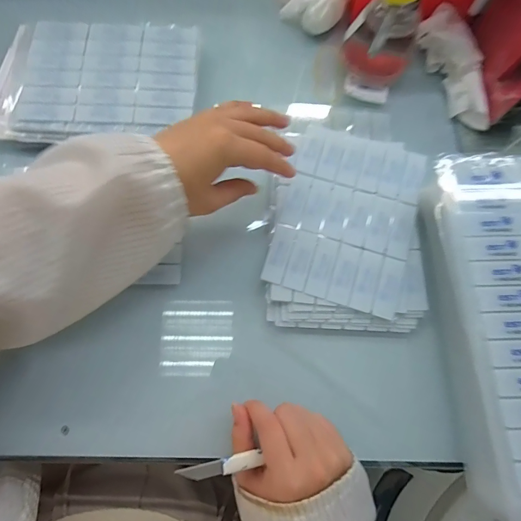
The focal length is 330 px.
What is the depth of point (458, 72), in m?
0.37
